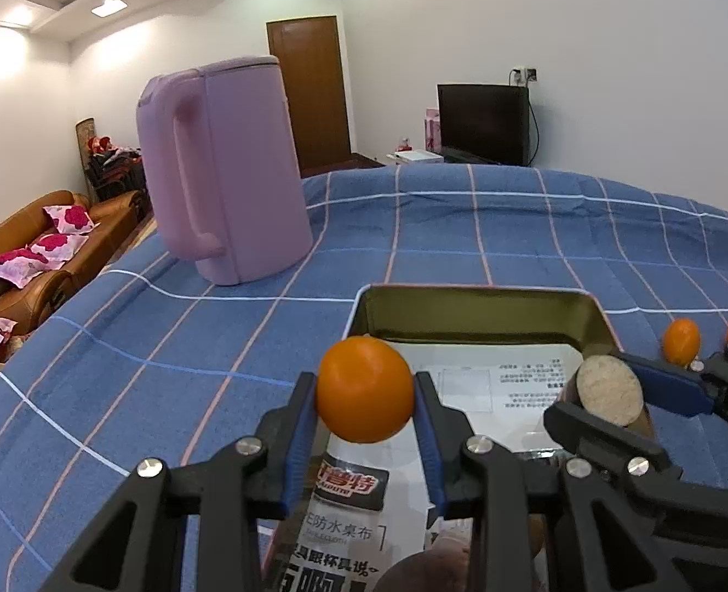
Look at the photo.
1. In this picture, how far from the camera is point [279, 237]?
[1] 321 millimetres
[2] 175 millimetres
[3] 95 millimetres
1
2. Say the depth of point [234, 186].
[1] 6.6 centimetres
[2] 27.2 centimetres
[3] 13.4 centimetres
2
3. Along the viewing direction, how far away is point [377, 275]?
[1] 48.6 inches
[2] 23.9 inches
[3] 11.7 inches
3
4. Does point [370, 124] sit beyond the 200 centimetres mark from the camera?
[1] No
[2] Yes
2
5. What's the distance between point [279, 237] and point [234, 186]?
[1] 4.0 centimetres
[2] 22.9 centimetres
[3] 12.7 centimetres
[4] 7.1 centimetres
4
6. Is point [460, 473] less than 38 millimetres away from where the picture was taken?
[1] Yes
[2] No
2
